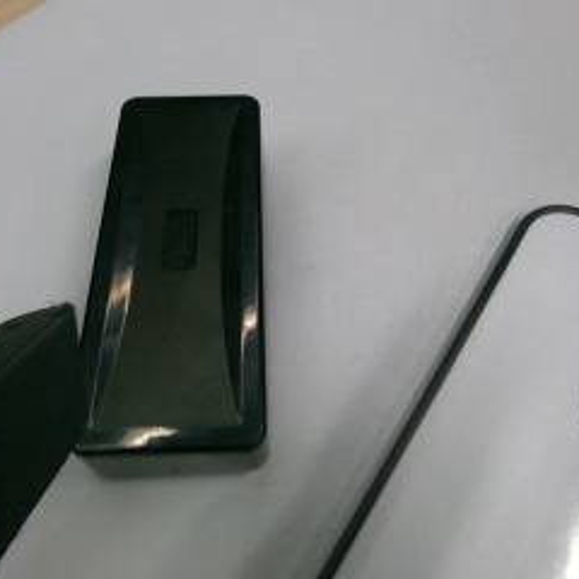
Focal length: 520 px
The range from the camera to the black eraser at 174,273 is 0.15 metres.
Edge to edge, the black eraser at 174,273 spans 0.05 metres.
